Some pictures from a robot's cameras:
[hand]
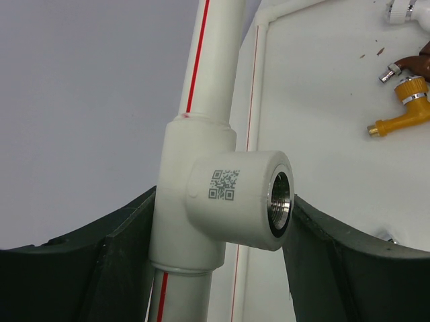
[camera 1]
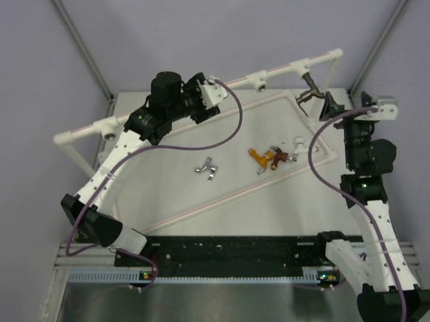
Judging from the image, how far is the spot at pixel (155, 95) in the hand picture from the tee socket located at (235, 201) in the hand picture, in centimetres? My estimate is 49.3 cm.
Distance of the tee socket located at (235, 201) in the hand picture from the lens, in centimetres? Looks like 9.0 cm.
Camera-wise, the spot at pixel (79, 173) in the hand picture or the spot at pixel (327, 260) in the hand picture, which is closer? The spot at pixel (327, 260) in the hand picture, it seems.
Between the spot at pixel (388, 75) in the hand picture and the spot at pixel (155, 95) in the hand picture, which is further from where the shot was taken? The spot at pixel (155, 95) in the hand picture, I'd say.
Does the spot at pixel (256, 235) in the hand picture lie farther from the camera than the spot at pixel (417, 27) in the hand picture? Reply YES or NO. NO.
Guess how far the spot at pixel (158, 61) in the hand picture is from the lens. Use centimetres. Close to 51.9 cm.
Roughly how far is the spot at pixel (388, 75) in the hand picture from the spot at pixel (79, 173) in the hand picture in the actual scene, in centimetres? 56.2 cm or so.
